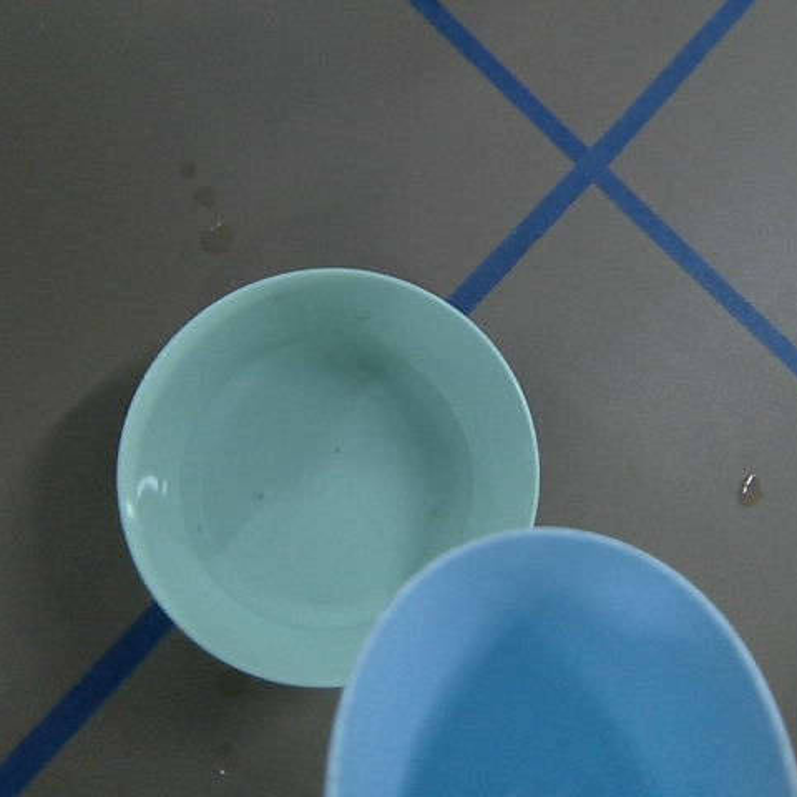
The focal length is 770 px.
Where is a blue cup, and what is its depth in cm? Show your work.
Pixel: (482, 668)
Endpoints: (359, 662), (752, 662)
Size in the image = 752 - 359 = 393 px
True size ~ 7.3 cm
Distance = focal length * true size / size in the image = 770 * 7.3 / 393 = 14.3 cm
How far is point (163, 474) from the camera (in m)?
0.230
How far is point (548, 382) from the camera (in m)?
0.293
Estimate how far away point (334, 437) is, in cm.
26.5
